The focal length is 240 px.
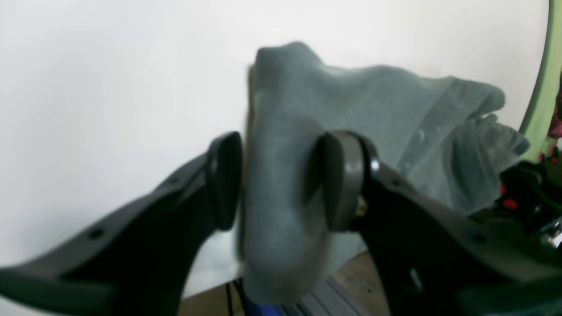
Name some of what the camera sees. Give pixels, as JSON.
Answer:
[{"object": "t-shirt", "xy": [351, 100]}]

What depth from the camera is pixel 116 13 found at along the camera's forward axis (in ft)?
0.291

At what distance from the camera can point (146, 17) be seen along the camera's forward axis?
0.094m

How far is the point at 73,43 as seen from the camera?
3.34 inches
